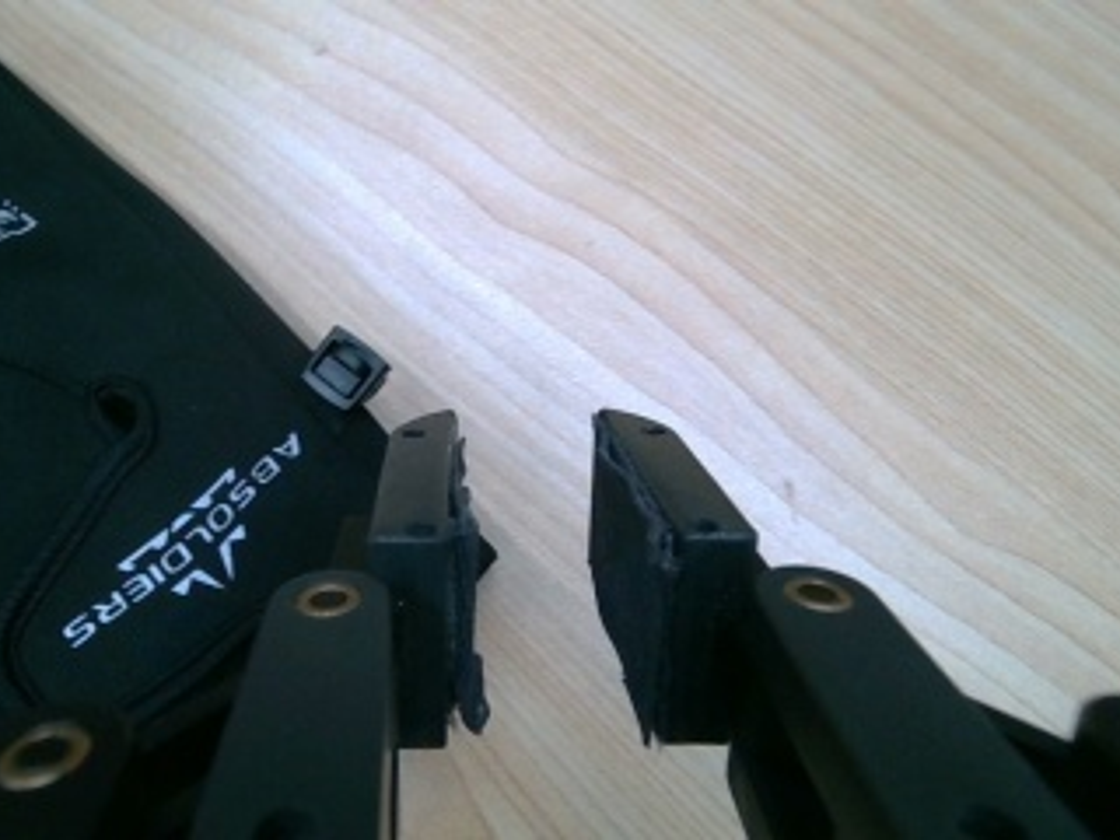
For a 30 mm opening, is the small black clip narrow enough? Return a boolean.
True
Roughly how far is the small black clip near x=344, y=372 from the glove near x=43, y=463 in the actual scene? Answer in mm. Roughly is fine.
About 60 mm.
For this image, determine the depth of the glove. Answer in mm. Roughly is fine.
Somewhere near 144 mm.
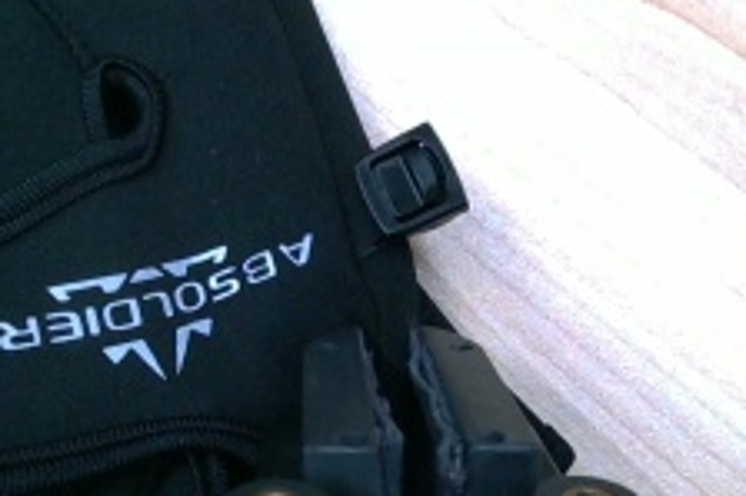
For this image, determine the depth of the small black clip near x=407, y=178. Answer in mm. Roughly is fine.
Somewhere near 90 mm.
